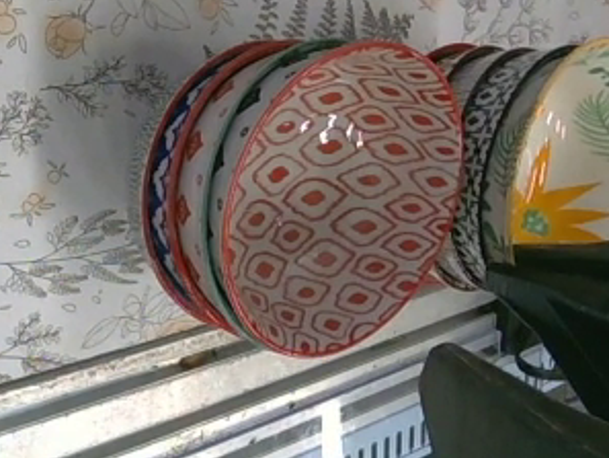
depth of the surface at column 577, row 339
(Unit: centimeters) around 31.1 cm
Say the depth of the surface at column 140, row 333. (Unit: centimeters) around 36.5 cm
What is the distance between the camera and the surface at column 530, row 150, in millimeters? around 321 mm
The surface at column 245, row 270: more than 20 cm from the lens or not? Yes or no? yes
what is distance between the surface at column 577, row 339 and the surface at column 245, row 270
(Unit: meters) around 0.127 m
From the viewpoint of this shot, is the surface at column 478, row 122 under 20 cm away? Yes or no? no
